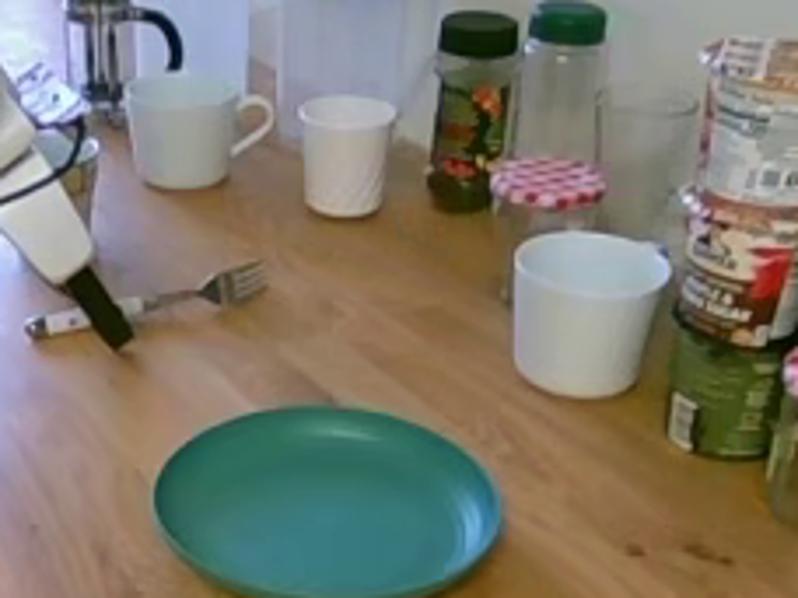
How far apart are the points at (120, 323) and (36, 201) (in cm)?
14.2
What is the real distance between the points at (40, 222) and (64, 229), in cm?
1.6
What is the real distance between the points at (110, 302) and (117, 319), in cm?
1.7
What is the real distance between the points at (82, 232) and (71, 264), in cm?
2.1
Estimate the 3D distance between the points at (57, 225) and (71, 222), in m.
0.009
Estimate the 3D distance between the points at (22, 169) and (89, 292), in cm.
11.5
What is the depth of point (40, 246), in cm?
82.9
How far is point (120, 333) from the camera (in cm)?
94.5
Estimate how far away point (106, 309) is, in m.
0.925
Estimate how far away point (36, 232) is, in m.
0.825
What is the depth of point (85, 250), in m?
0.842
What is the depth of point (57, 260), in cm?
83.8
